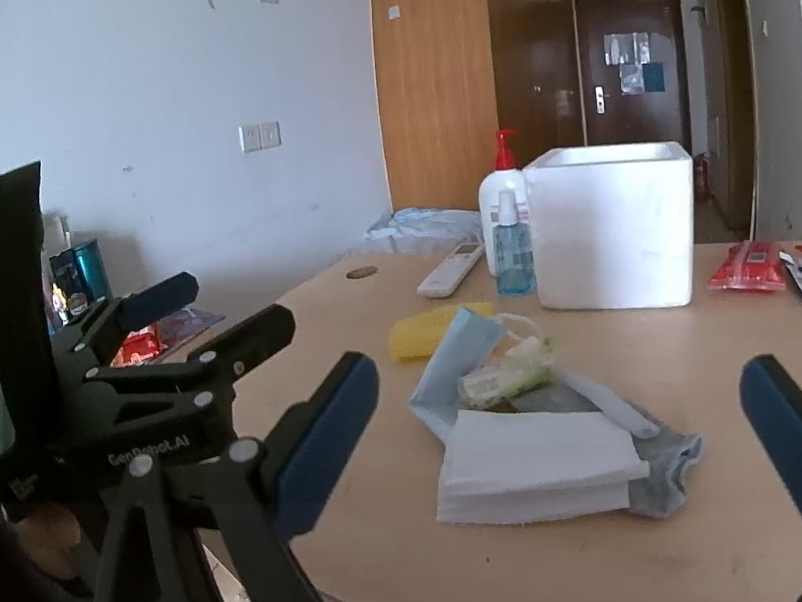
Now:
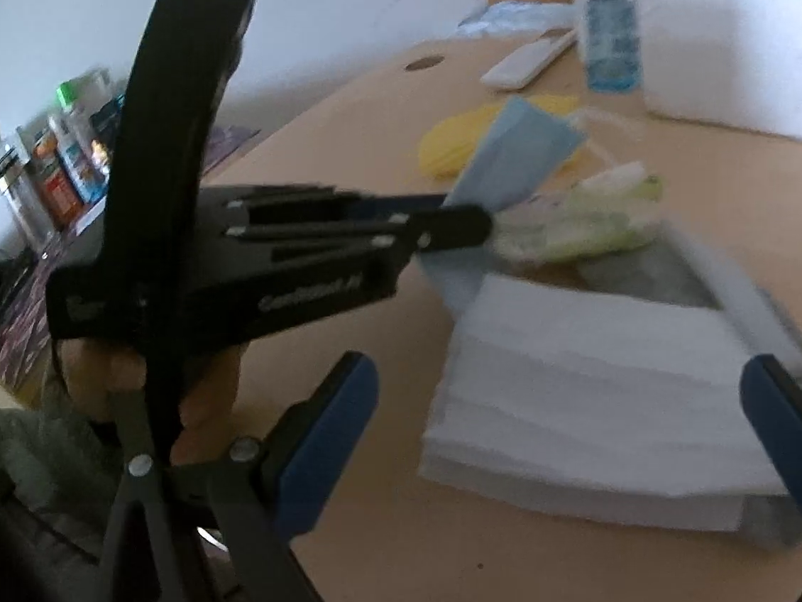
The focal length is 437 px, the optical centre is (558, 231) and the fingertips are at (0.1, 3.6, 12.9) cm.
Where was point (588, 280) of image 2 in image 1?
[518, 408]
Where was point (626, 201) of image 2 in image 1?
[534, 357]
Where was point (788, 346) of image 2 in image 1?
[645, 423]
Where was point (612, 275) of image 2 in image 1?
[533, 403]
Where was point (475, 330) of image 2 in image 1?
[458, 437]
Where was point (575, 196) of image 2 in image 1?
[505, 360]
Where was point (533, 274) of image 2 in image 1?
[488, 408]
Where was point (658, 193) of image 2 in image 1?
[551, 349]
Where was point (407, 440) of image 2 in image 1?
[425, 505]
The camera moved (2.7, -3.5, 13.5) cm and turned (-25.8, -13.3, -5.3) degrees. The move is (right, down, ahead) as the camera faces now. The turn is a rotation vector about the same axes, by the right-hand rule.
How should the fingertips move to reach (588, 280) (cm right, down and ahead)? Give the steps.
In image 1: (518, 408)
Lens distortion: too large to triangulate
Depth ≈ 19.8 cm
Right of the camera = (x − centre x) × depth / focal length = (588 − 558) × 19.8 / 437 = 1.4 cm
Down from the camera = (y − centre y) × depth / focal length = (280 − 231) × 19.8 / 437 = 2.2 cm
From the fingertips = (right, down, depth) − fingertips = (1.4, 2.2, 19.8) − (0.1, 3.6, 12.9) = (1.3, -1.4, 6.9) cm
Between the fingers? no
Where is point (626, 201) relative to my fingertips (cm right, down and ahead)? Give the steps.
In image 1: (534, 357)
Lens distortion: too large to triangulate
Depth ≈ 19.3 cm
Right of the camera = (x − centre x) × depth / focal length = (626 − 558) × 19.3 / 437 = 3.0 cm
Down from the camera = (y − centre y) × depth / focal length = (201 − 231) × 19.3 / 437 = -1.3 cm
From the fingertips = (right, down, depth) − fingertips = (3.0, -1.3, 19.3) − (0.1, 3.6, 12.9) = (2.9, -4.9, 6.4) cm
Between the fingers? no
